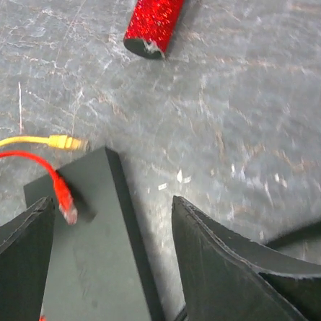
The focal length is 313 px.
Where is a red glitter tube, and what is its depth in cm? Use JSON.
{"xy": [157, 22], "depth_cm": 26.4}
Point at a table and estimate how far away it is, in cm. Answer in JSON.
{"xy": [258, 101], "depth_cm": 23.9}
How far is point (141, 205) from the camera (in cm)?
27.1
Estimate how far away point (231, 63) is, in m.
0.256
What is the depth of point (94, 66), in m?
0.329
